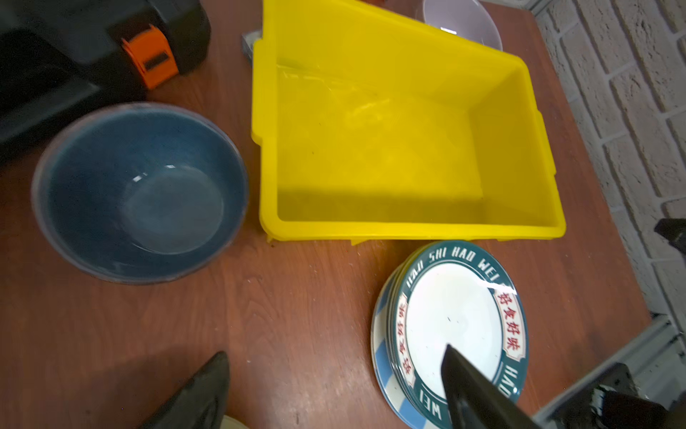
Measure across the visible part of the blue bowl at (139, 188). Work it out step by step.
Actual size ≈ 13.6 cm
Edge pixels: (130, 104), (149, 283)
Size in the image = √((149 - 130)² + (283 - 104)²) = 180 px
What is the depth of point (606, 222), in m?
0.517
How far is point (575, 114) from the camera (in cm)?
59.8
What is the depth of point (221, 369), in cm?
8.6
